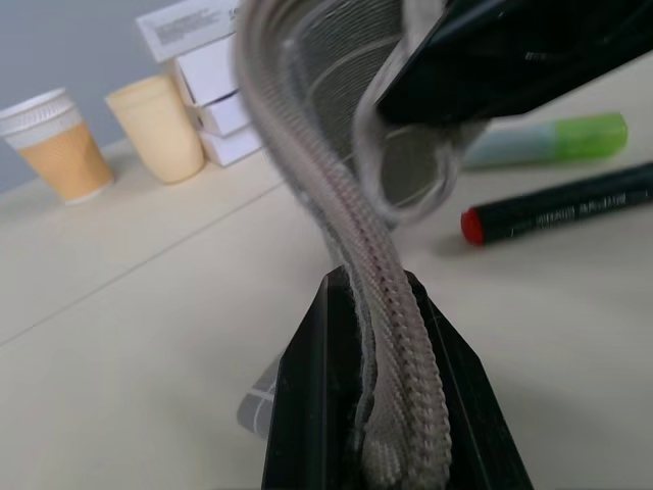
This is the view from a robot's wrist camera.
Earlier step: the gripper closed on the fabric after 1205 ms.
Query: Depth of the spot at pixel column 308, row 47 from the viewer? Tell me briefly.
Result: Maybe 9.1 centimeters.
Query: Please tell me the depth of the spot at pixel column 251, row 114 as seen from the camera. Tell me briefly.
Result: 7.6 centimeters.
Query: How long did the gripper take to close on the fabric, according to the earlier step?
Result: 1205 ms
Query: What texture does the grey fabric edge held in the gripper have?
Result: It has a woven, ribbed texture with visible stitching.
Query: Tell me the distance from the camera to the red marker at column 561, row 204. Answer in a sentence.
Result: That's 18.1 centimeters.
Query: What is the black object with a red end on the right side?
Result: It is a marker pen.
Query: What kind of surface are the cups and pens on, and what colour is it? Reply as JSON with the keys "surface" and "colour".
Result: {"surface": "table", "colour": "white"}
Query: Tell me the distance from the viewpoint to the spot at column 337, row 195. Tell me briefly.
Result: 6.5 centimeters.
